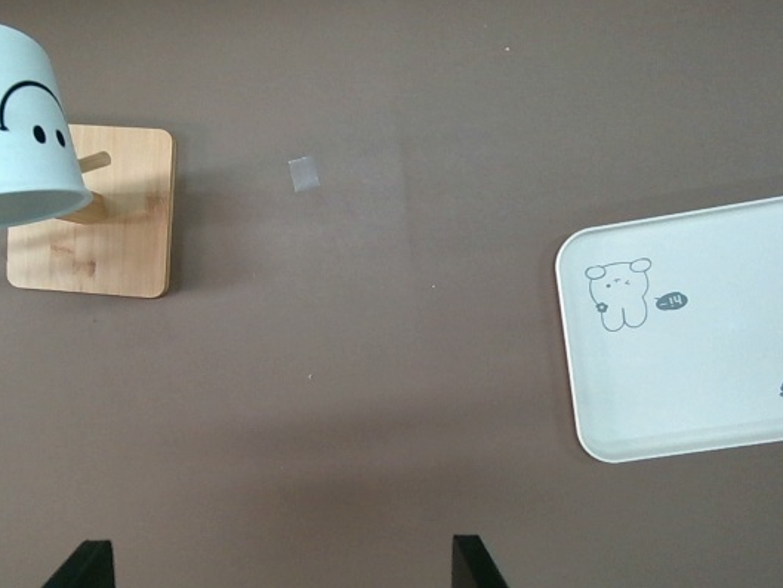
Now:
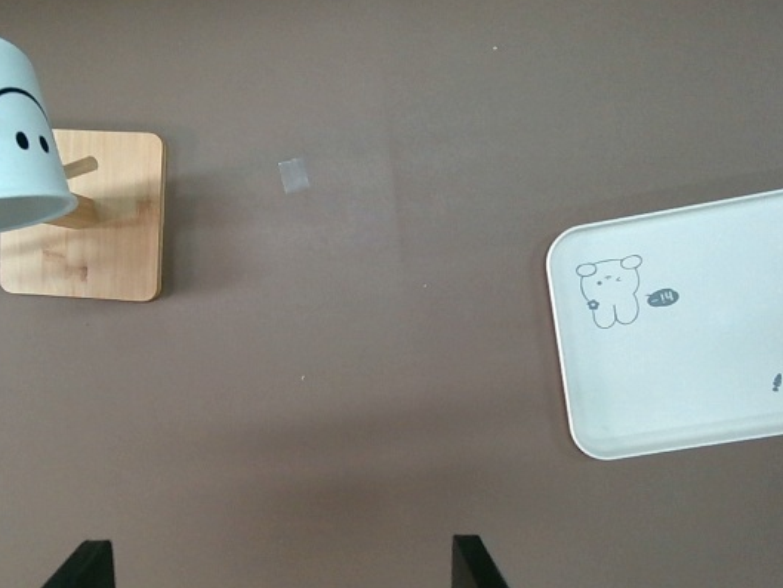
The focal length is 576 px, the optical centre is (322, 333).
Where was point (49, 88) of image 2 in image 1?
[64, 82]
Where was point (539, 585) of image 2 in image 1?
[540, 586]
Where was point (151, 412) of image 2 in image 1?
[157, 409]
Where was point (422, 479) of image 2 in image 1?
[428, 479]
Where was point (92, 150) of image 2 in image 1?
[102, 145]
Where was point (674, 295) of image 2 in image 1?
[682, 299]
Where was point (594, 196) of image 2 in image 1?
[604, 198]
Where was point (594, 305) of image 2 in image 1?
[602, 308]
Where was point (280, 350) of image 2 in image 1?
[288, 348]
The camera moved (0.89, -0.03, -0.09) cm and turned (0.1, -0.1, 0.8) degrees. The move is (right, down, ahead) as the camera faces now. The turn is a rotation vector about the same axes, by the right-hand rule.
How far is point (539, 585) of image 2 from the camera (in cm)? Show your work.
In image 1: (540, 586)
Lens distortion: small
Without the rotation = (540, 586) rotated by (-0.1, 0.1, -0.8) degrees = (545, 584)
Parallax in x = 545 - 539 = 6 px, too small to triangulate
Depth: about 55.3 cm
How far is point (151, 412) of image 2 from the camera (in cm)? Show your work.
In image 1: (157, 409)
Lens distortion: small
Without the rotation = (157, 409) rotated by (-0.1, 0.1, -0.8) degrees = (159, 412)
Parallax in x = 159 - 151 = 8 px, too small to triangulate
Depth: about 57.1 cm
